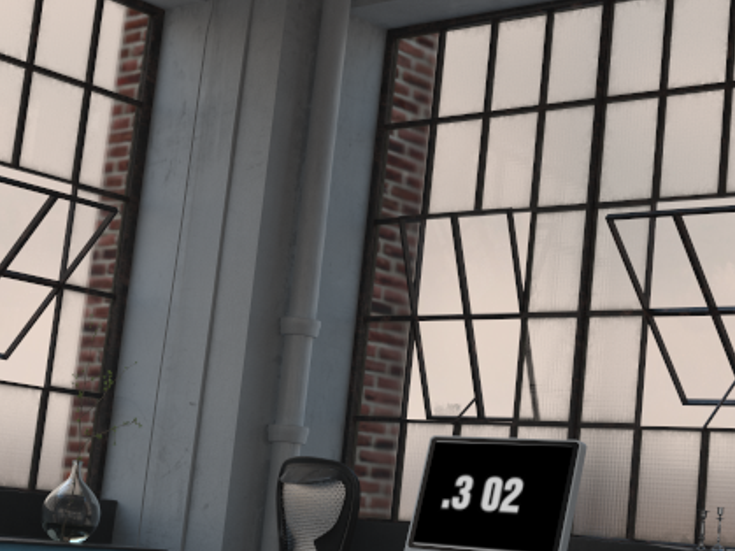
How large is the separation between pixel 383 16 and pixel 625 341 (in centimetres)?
201

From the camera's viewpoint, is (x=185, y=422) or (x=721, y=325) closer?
(x=721, y=325)

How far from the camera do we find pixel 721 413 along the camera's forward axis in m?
35.1

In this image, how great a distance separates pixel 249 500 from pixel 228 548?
217 millimetres

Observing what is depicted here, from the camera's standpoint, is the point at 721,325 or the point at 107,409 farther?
the point at 107,409

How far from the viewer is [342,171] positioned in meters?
7.07

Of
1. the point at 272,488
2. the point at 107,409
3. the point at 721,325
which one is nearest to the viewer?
the point at 721,325

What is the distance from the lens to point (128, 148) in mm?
7285

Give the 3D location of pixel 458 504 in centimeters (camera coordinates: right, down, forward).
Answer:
(33, 83, 564)

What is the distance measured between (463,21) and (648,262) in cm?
167

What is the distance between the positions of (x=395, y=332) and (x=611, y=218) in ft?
4.72

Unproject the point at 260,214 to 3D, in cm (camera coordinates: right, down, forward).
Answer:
(-45, -26, 670)

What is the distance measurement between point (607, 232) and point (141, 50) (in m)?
2.45

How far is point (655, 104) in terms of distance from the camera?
6213 millimetres

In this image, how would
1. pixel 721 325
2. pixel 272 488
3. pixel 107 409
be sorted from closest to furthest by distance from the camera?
pixel 721 325
pixel 272 488
pixel 107 409

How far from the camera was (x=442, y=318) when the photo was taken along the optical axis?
22.2 ft

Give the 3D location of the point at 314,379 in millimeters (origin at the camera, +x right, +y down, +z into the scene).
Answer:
(-224, 457, 6891)

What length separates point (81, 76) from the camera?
7109mm

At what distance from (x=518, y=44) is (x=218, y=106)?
4.47 ft

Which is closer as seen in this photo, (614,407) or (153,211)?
(614,407)

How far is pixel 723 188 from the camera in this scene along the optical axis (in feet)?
19.4

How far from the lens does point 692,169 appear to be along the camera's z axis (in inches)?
237

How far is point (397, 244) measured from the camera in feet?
23.1
